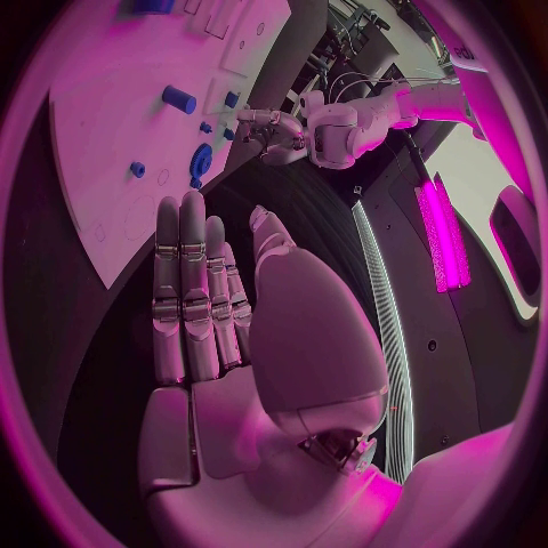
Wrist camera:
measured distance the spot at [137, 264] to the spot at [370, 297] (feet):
6
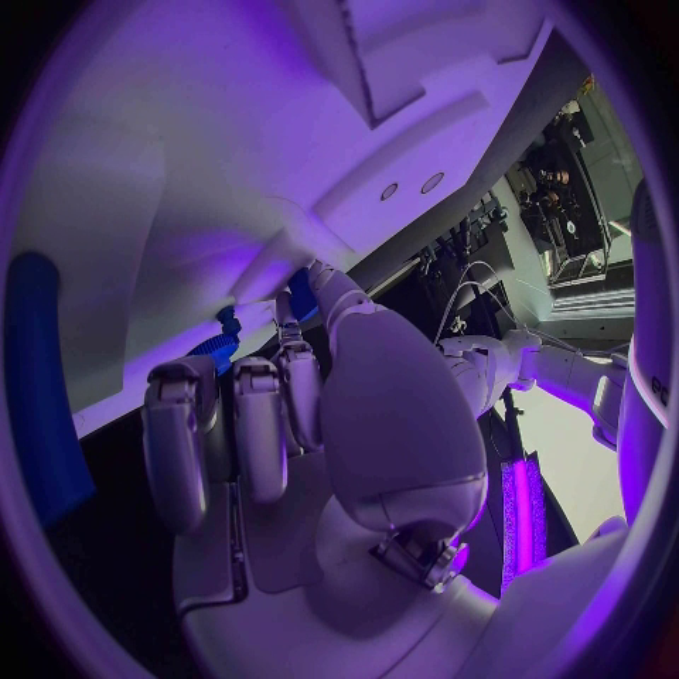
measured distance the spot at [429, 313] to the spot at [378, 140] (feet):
8
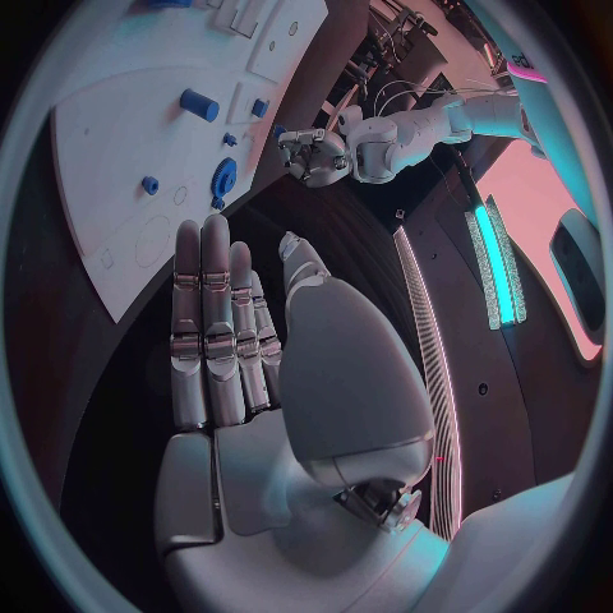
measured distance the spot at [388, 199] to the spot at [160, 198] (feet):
10
